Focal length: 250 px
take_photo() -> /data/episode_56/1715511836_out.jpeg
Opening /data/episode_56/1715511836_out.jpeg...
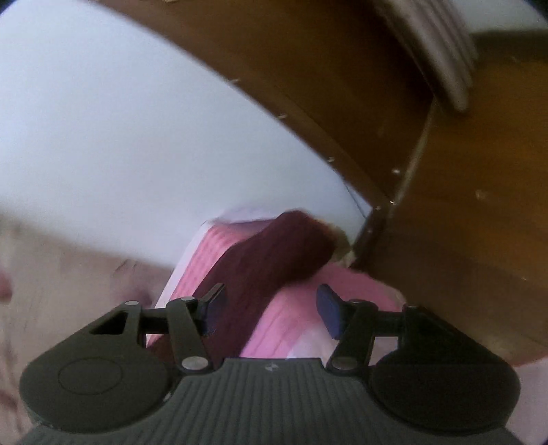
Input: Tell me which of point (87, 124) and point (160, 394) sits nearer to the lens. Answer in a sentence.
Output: Between point (87, 124) and point (160, 394), the one more in the foreground is point (160, 394).
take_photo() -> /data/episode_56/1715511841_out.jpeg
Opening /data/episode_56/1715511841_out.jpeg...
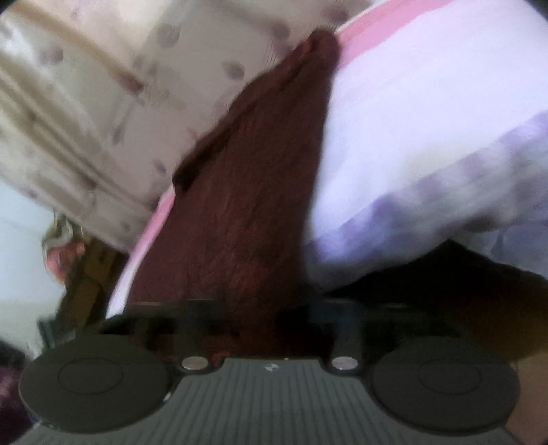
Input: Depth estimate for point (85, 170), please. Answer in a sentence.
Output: In this image, the depth of point (85, 170) is roughly 86.8 centimetres.
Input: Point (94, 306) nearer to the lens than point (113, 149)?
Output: no
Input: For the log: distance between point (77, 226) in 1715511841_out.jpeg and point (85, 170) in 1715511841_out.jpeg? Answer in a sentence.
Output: The vector from point (77, 226) in 1715511841_out.jpeg to point (85, 170) in 1715511841_out.jpeg has a length of 46.8 centimetres.
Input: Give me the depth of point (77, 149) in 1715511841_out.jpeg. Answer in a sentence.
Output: Seen from the camera, point (77, 149) in 1715511841_out.jpeg lies at a depth of 79.1 centimetres.
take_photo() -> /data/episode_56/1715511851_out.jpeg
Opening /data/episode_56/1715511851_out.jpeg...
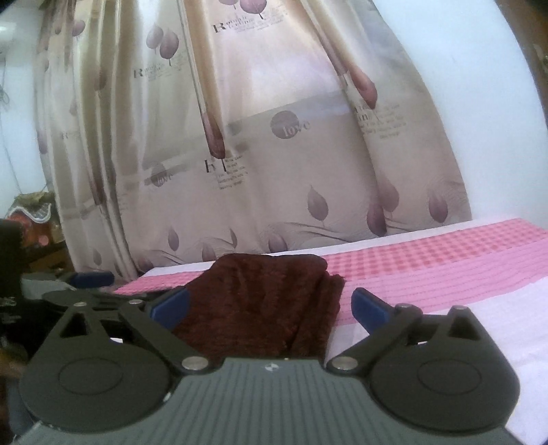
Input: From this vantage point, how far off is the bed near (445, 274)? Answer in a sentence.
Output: From where the picture was taken, the bed near (445, 274) is about 34.3 centimetres away.
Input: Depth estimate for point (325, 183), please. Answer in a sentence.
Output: In camera coordinates, point (325, 183) has a depth of 62.8 centimetres.
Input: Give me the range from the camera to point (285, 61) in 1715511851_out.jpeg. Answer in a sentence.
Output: The z-distance from the camera to point (285, 61) in 1715511851_out.jpeg is 56.9 centimetres.
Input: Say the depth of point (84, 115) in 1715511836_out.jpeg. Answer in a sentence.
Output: The distance between the camera and point (84, 115) in 1715511836_out.jpeg comes out to 32.8 centimetres.
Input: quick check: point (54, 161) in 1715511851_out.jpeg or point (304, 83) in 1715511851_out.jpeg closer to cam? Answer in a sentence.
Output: Of point (54, 161) in 1715511851_out.jpeg and point (304, 83) in 1715511851_out.jpeg, the camera is closer to point (304, 83) in 1715511851_out.jpeg.
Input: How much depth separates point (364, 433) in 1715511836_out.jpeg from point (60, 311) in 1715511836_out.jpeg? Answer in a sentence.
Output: Compared with point (364, 433) in 1715511836_out.jpeg, point (60, 311) in 1715511836_out.jpeg is farther from the lens by 35.9 centimetres.
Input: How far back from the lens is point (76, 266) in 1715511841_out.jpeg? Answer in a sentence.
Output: Along the camera's viewing axis, point (76, 266) in 1715511841_out.jpeg is 111.1 centimetres out.
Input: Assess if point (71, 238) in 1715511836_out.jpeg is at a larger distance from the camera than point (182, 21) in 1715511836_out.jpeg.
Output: yes
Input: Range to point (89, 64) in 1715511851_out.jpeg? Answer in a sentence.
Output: Measured from the camera, point (89, 64) in 1715511851_out.jpeg is 71.6 centimetres away.
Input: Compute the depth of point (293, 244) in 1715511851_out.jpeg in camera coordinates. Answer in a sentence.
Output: From where the picture was taken, point (293, 244) in 1715511851_out.jpeg is about 70.6 centimetres away.
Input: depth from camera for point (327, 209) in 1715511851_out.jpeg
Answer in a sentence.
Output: Point (327, 209) in 1715511851_out.jpeg lies at roughly 64.7 centimetres from the camera.
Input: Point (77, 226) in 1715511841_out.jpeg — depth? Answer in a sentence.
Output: The camera is separated from point (77, 226) in 1715511841_out.jpeg by 114.9 centimetres.
